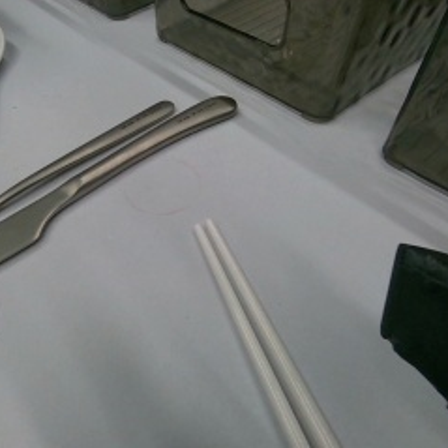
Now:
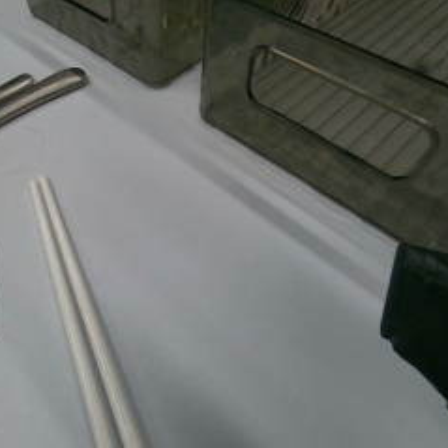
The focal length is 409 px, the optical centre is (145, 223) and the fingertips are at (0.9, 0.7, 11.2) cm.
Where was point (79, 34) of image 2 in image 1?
[222, 61]
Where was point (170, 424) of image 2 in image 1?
out of view
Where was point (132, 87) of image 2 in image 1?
[289, 119]
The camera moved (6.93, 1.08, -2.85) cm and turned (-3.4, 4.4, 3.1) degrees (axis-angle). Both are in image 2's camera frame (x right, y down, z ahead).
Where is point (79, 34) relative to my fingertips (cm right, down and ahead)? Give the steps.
Match in image 1: (222, 61)
Lens distortion: small
Without the rotation = (222, 61) rotated by (3.4, -4.4, -3.1) degrees = (182, 31)
Shift in x = 182 - 79 = 103 px
Pixels from centre = 182 - 145 = 37 px
Depth = (focal length · move right - pixels from centre · move ahead) / shift = (409 · 6.93 - 37 · (-2.85)) / 103 = (2834.37 - (-105.45)) / 103 = 2939.82 / 103 = 28.5 cm
Right of the camera = (x - centre x) · depth / focal length = (79 - 145) · 28.5 / 409 = -4.6 cm
Down from the camera = (y - centre y) · depth / focal length = (34 - 223) · 28.5 / 409 = -13.2 cm
From the fingertips = (right, down, depth) - fingertips = (-4.6, -13.2, 28.5) - (0.9, 0.7, 11.2) = (-5.5, -13.9, 17.3) cm
Would the fingertips close on that exact spot? no
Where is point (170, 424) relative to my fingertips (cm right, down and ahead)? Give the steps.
Match in image 1: out of view, so can't triangulate
Depth by eye ≈ 14.7 cm
Right of the camera = (x - centre x) · depth / focal length = (170 - 145) · 14.7 / 409 = 0.9 cm
Down from the camera = (y - centre y) · depth / focal length = (424 - 223) · 14.7 / 409 = 7.2 cm
From the fingertips = (right, down, depth) - fingertips = (0.9, 7.2, 14.7) - (0.9, 0.7, 11.2) = (0.0, 6.5, 3.5) cm
Would the fingertips close on that exact spot? no
